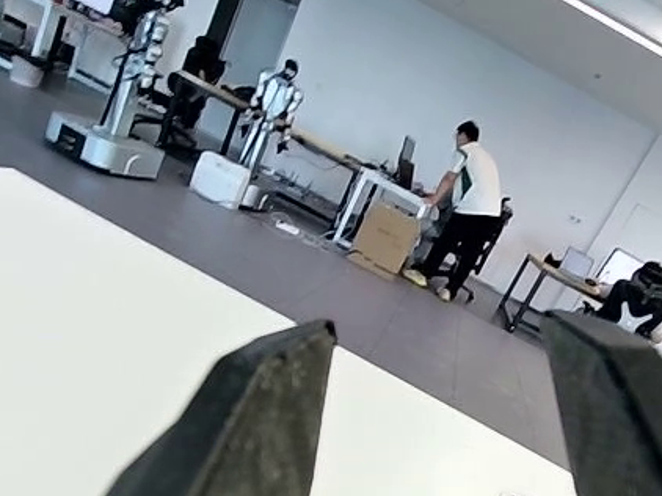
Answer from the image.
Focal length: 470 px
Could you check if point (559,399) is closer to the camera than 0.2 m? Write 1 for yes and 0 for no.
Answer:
1
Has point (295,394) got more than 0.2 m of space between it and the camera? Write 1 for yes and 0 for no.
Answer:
0
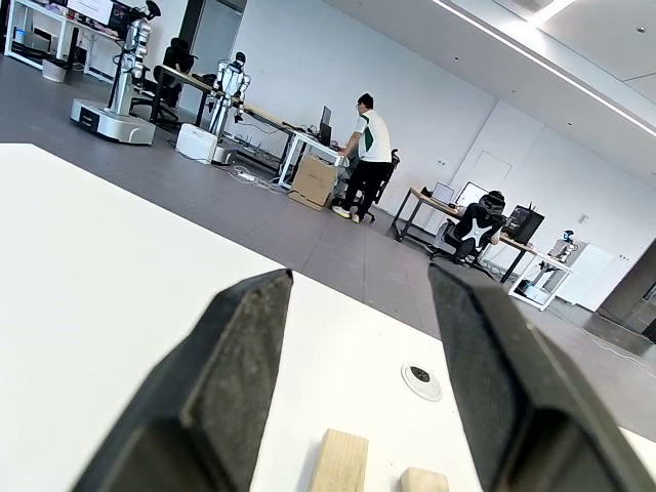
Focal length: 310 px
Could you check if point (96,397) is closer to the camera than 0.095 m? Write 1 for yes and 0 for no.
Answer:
0
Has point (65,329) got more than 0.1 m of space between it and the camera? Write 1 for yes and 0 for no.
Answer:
1
